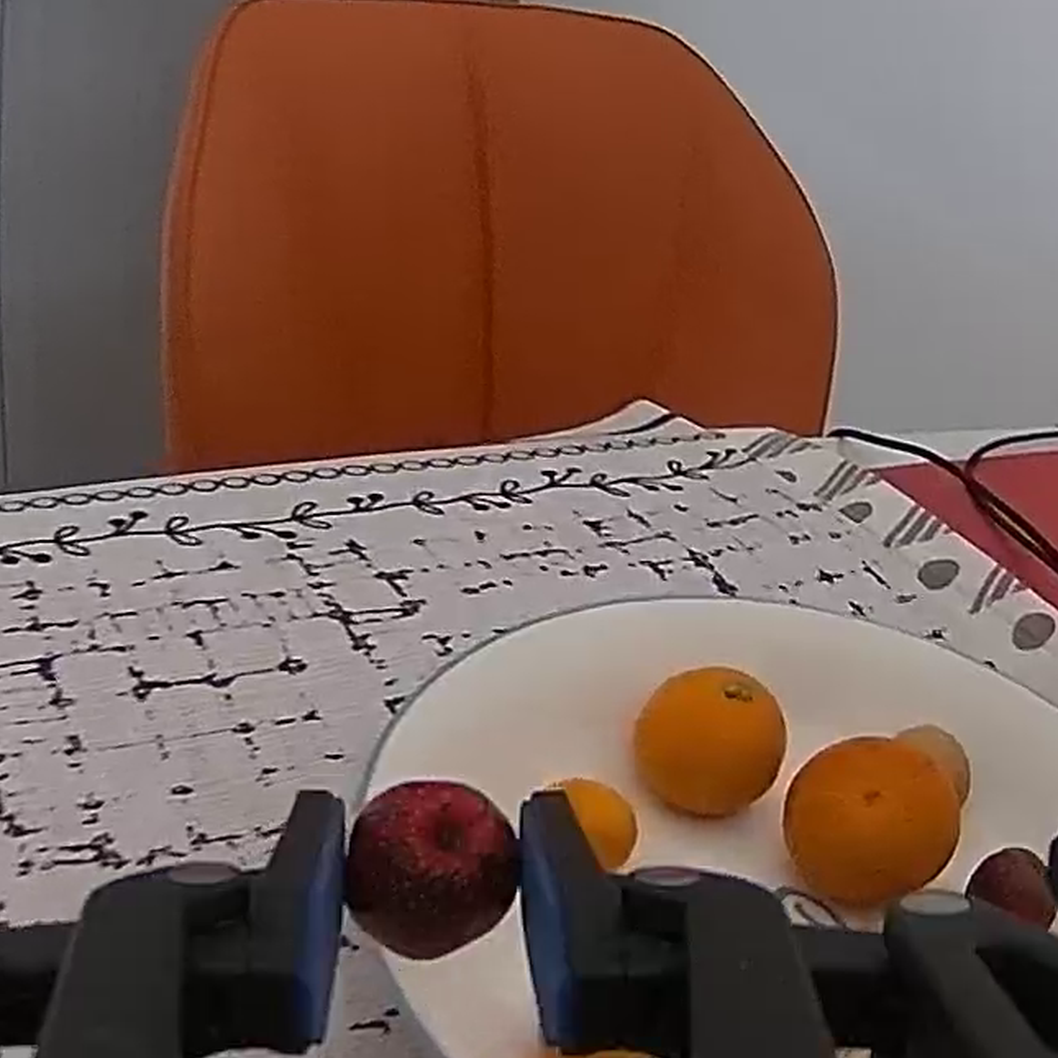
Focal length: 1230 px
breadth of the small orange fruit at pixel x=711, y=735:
3.8 centimeters
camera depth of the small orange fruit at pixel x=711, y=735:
29.0 centimeters
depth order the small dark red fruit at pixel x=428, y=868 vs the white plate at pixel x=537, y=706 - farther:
The white plate
